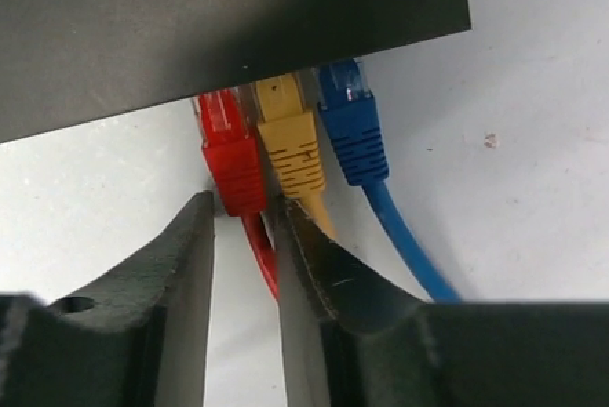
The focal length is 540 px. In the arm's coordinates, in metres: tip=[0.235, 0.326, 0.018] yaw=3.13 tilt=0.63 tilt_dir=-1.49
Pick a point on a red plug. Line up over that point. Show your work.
Red plug: pixel (230, 155)
Where the gripper would land: (243, 204)
Gap right in the picture ≈ -0.002 m
Gap up in the picture ≈ 0.018 m
Picture right, in the arm's axes = (cos(yaw), sin(yaw)) = (cos(3.13), sin(3.13)) = (-1.000, 0.012)
Picture up, in the arm's axes = (-sin(yaw), cos(yaw)) = (-0.012, -1.000)
Move = gap right × picture right + gap up × picture up = -0.002 × (-1.000, 0.012) + 0.018 × (-0.012, -1.000) = (0.002, -0.018) m
New position = tip + move = (0.235, 0.326) + (0.002, -0.018) = (0.237, 0.308) m
Distance to move = √(0.002² + (-0.018)²) = 0.018 m
Lined up before the move (within 0.02 m)? 0.018 < 0.02, so yes
